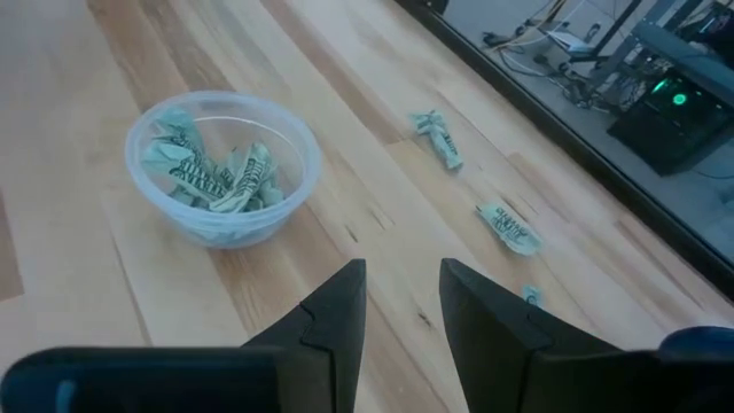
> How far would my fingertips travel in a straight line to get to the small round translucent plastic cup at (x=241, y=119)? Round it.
About 19 cm.
